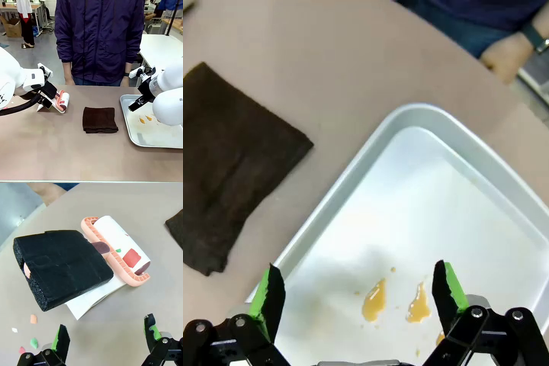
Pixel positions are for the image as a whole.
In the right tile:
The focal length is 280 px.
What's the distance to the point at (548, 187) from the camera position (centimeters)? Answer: 30.9 centimeters
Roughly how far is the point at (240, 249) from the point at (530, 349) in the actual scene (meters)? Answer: 0.230 meters
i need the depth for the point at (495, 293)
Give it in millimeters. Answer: 267 millimeters
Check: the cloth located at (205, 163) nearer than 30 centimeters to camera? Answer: yep
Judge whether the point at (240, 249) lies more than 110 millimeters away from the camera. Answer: yep
